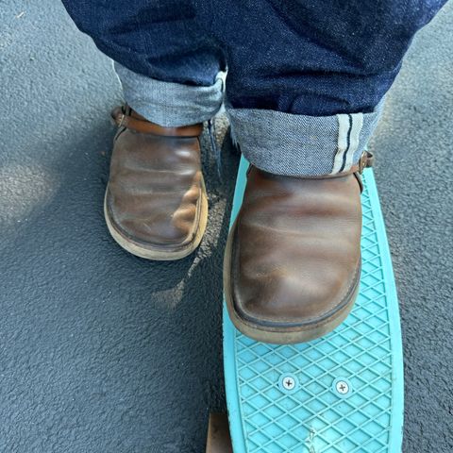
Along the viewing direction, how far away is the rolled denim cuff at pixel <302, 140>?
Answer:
The camera's distance to the rolled denim cuff at pixel <302, 140> comes out to 63.1 centimetres.
